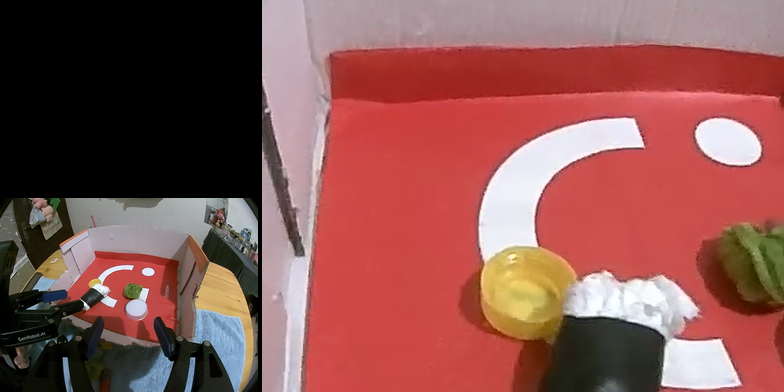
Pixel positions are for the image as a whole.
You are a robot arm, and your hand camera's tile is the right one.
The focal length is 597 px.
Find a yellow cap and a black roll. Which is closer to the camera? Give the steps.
Yellow cap: pixel (525, 290), depth ≈ 18.4 cm
Black roll: pixel (603, 378), depth ≈ 15.7 cm
Comparison: 15.7 < 18.4
Closer to the camera: black roll
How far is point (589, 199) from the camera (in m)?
0.23
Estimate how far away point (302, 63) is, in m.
0.20
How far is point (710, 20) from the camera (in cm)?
25.5
